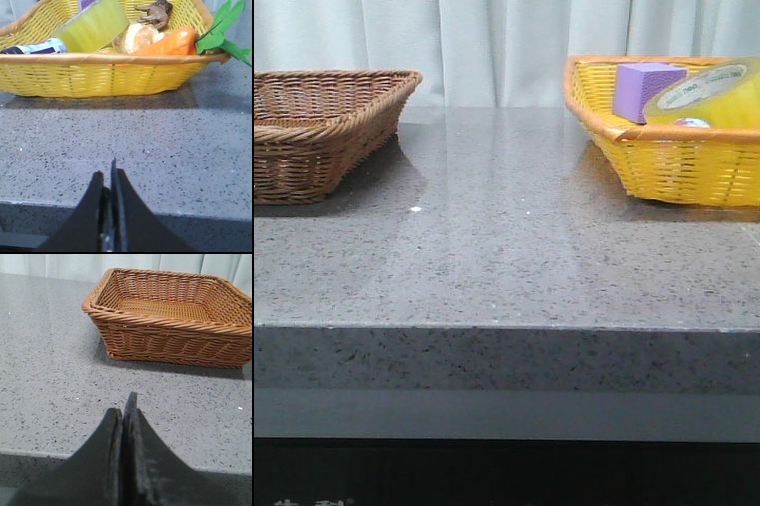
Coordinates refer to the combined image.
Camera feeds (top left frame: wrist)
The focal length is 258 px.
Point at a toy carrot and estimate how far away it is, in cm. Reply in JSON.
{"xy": [169, 44], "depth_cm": 26.3}
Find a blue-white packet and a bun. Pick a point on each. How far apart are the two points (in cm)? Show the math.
Blue-white packet: at (35, 49), depth ≈ 32.3 cm
Bun: at (140, 36), depth ≈ 37.0 cm
Offset in the image plane ≈ 14.1 cm
Depth offset = 37.0 - 32.3 = 4.7 cm
Distance = √(offset in the image plane² + depth offset²) = √(14.1² + 4.7²) = 14.9 cm
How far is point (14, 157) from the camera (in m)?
0.234
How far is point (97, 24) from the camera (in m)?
0.350
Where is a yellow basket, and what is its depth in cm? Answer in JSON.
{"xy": [95, 78], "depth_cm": 27.5}
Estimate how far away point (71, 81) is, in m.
0.283
